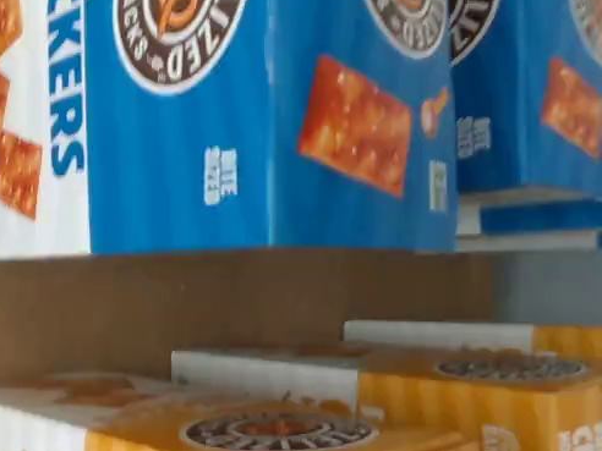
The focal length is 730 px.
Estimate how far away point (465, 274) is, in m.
0.596
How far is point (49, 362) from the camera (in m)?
0.352
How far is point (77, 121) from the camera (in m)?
0.226
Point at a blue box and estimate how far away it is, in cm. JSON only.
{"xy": [268, 97], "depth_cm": 16.4}
